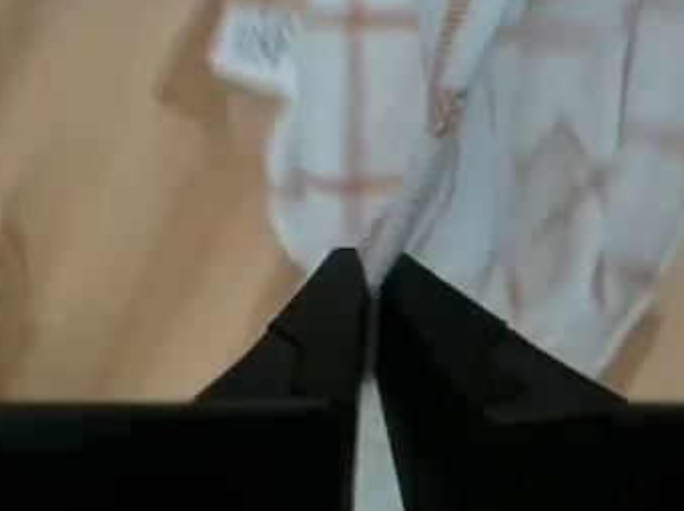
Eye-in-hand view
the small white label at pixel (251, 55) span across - 40 mm
